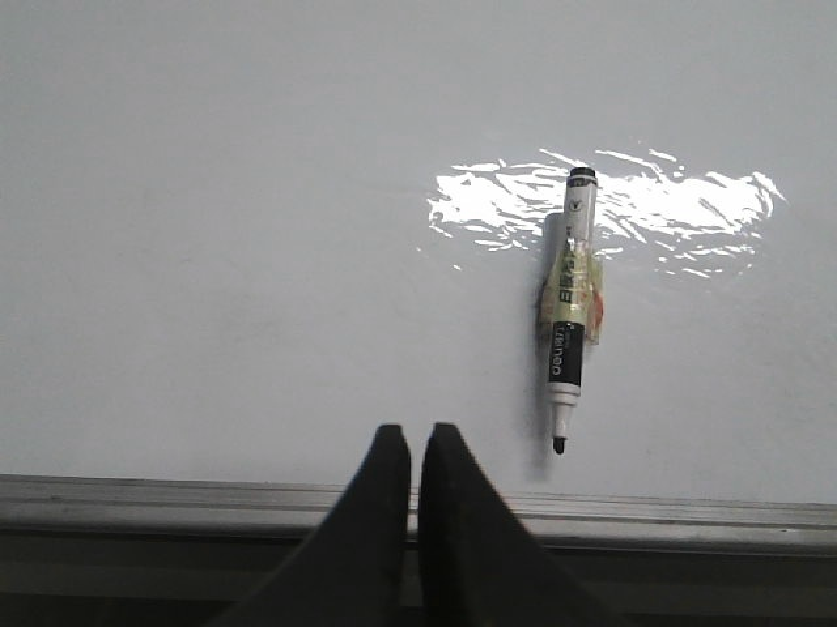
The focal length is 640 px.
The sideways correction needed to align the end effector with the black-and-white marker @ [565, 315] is 6.9 cm to the right.
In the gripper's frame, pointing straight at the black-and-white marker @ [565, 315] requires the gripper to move down.
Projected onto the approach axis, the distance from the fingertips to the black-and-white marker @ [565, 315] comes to 16.9 cm.
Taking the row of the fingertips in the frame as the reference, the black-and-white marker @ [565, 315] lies above it.
